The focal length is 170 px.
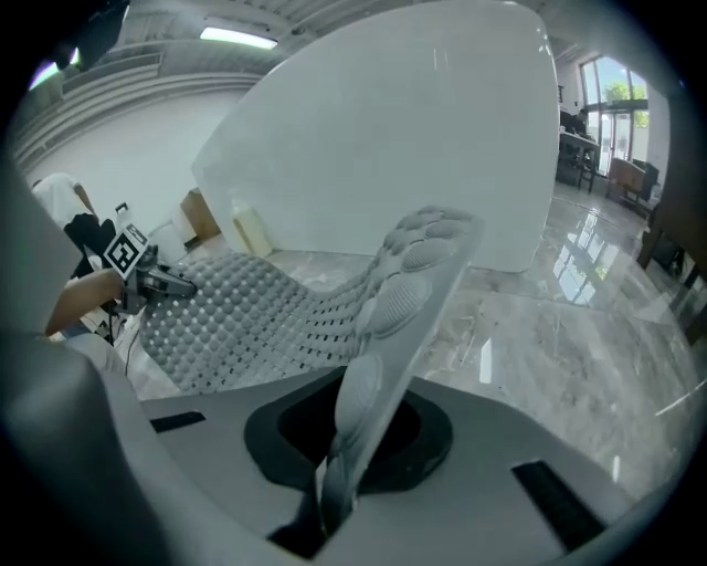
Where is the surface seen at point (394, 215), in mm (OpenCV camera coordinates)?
(93, -158, 373)

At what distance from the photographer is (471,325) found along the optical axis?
0.251m

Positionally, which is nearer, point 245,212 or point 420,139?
point 420,139

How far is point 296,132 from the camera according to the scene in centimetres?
30.7

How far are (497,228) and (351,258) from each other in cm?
38.2

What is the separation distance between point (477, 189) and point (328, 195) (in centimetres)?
34.9

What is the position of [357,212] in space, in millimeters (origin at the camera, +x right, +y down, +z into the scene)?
(5, -178, 412)

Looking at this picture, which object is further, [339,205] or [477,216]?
[339,205]

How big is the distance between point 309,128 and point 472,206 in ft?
1.291

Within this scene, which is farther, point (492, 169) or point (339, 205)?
point (339, 205)

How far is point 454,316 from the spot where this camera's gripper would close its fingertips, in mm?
251

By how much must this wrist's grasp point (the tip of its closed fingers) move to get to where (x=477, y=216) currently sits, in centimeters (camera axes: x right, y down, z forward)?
(26.2, -19.0, 18.3)

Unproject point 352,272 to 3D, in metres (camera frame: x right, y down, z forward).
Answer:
(-0.007, -0.024, 0.443)

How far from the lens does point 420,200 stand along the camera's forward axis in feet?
1.074

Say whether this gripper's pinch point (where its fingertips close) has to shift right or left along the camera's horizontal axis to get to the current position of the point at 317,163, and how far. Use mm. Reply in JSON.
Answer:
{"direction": "left", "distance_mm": 87}

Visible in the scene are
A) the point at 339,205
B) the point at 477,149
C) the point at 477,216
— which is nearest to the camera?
the point at 477,149

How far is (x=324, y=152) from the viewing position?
1.087 ft

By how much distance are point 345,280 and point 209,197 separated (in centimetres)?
85.0

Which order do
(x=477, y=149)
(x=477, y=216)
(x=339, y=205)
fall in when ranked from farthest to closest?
(x=339, y=205), (x=477, y=216), (x=477, y=149)

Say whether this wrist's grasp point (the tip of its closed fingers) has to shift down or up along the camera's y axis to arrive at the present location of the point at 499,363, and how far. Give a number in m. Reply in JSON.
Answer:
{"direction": "down", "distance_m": 0.070}

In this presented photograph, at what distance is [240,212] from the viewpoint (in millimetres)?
547

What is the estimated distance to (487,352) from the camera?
209mm

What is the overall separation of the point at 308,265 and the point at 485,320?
1.592 feet

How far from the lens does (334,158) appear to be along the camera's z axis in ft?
1.103

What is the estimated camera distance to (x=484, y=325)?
0.244 meters

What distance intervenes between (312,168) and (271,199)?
0.706ft

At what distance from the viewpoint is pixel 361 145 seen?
0.966 ft
